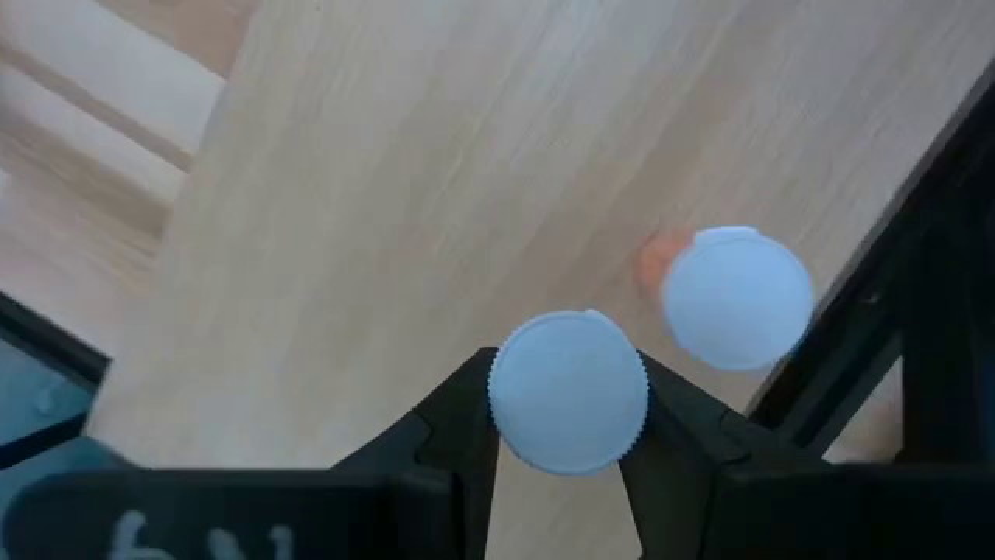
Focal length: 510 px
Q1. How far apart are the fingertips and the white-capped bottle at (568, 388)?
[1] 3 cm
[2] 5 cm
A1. 1

